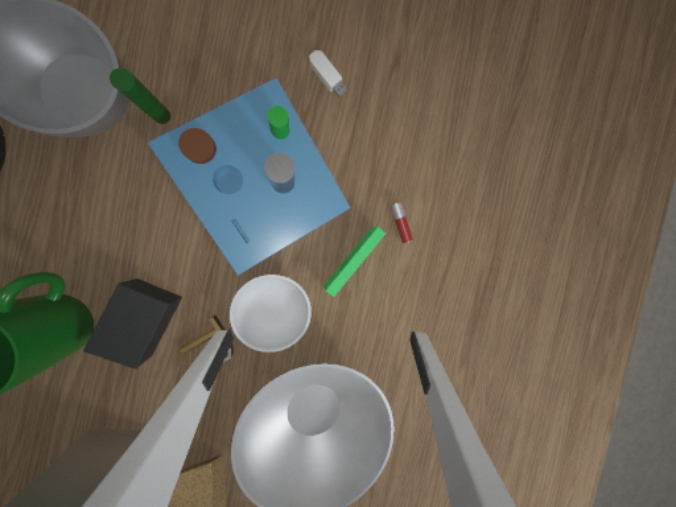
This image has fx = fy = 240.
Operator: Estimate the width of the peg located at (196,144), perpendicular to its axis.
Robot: 1.3 inches.
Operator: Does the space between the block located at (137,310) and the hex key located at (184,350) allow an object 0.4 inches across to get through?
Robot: Yes.
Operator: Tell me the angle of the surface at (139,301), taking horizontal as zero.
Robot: 1°.
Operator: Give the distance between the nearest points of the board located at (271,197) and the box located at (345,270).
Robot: 1.5 inches.
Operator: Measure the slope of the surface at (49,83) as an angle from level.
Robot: 0°.
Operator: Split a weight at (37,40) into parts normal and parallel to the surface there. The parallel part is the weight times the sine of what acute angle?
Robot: 61°.
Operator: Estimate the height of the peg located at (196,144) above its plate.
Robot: 0.3 inches.
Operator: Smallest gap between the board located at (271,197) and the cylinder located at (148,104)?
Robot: 0.8 inches.
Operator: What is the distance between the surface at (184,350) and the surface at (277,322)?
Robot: 4.2 inches.
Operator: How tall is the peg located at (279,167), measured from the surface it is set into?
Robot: 2.0 inches.
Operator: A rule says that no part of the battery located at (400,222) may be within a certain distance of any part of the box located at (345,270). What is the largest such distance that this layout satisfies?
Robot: 1.0 inches.
